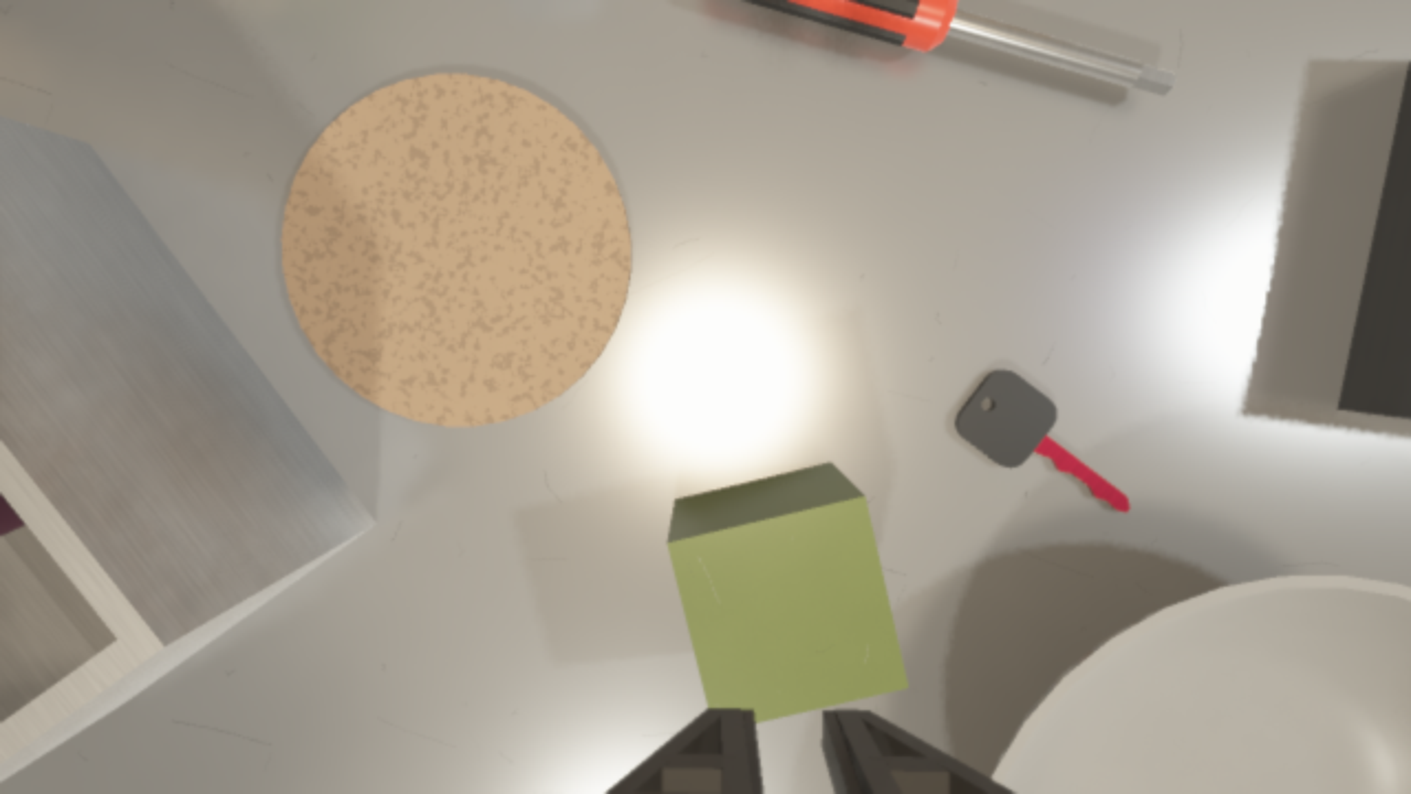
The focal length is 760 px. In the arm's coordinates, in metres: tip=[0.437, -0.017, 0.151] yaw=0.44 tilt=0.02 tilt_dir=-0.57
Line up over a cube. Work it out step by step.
Cube: pixel (785, 594)
Spot straight below the gripper: (747, 543)
Gap right in the image ~ 0.010 m
Gap up in the image ~ -0.012 m
Image right, in the arm's axes = (cos(yaw), sin(yaw)) = (cos(0.44), sin(0.44)) = (0.905, 0.426)
Image up, in the arm's axes = (-sin(yaw), cos(yaw)) = (-0.426, 0.905)
Move = gap right * image right + gap up * image up = 0.010 * (0.905, 0.426) + (-0.012) * (-0.426, 0.905) = (0.014, -0.007) m
Target = tip + move = (0.437, -0.017) + (0.014, -0.007) = (0.451, -0.024) m
Distance to move = sqrt(0.014**2 + (-0.007)**2) = 0.016 m
Lined up before moving (within 0.02 m)? 0.016 < 0.02, so yes
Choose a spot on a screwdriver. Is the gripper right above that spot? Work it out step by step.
Screwdriver: pixel (942, 18)
Spot straight below the gripper: (747, 543)
Gap right in the image ~ 0.051 m
Gap up in the image ~ 0.130 m
Image right, in the arm's axes = (cos(yaw), sin(yaw)) = (cos(0.44), sin(0.44)) = (0.905, 0.426)
Image up, in the arm's axes = (-sin(yaw), cos(yaw)) = (-0.426, 0.905)
Move = gap right * image right + gap up * image up = 0.051 * (0.905, 0.426) + 0.130 * (-0.426, 0.905) = (-0.009, 0.139) m
Target = tip + move = (0.437, -0.017) + (-0.009, 0.139) = (0.428, 0.122) m
Distance to move = sqrt((-0.009)**2 + 0.139**2) = 0.139 m
Lined up (within 0.02 m)? 0.139 >= 0.02, so no
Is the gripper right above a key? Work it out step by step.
Key: pixel (1024, 431)
Spot straight below the gripper: (747, 543)
Gap right in the image ~ 0.083 m
Gap up in the image ~ 0.021 m
Image right, in the arm's axes = (cos(yaw), sin(yaw)) = (cos(0.44), sin(0.44)) = (0.905, 0.426)
Image up, in the arm's axes = (-sin(yaw), cos(yaw)) = (-0.426, 0.905)
Move = gap right * image right + gap up * image up = 0.083 * (0.905, 0.426) + 0.021 * (-0.426, 0.905) = (0.066, 0.054) m
Target = tip + move = (0.437, -0.017) + (0.066, 0.054) = (0.503, 0.037) m
Distance to move = sqrt(0.066**2 + 0.054**2) = 0.085 m
Lined up (within 0.02 m)? 0.085 >= 0.02, so no
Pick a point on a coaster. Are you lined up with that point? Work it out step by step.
Coaster: pixel (457, 250)
Spot straight below the gripper: (747, 543)
Gap right in the image ~ -0.079 m
Gap up in the image ~ 0.071 m
Image right, in the arm's axes = (cos(yaw), sin(yaw)) = (cos(0.44), sin(0.44)) = (0.905, 0.426)
Image up, in the arm's axes = (-sin(yaw), cos(yaw)) = (-0.426, 0.905)
Move = gap right * image right + gap up * image up = -0.079 * (0.905, 0.426) + 0.071 * (-0.426, 0.905) = (-0.102, 0.031) m
Target = tip + move = (0.437, -0.017) + (-0.102, 0.031) = (0.335, 0.014) m
Distance to move = sqrt((-0.102)**2 + 0.031**2) = 0.107 m
Lined up (within 0.02 m)? 0.107 >= 0.02, so no
